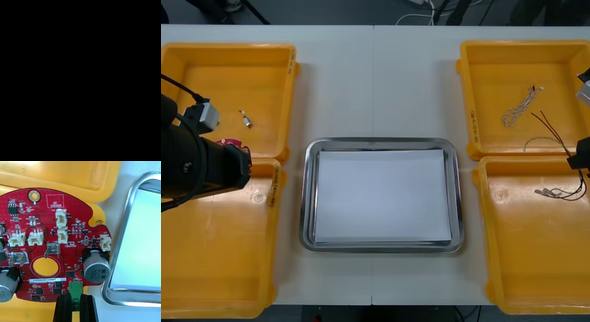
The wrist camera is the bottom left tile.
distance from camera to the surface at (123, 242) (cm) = 26.9
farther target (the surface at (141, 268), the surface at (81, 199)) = surface at (141, 268)
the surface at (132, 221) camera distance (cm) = 25.5
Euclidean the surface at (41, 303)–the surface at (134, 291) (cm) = 21.1
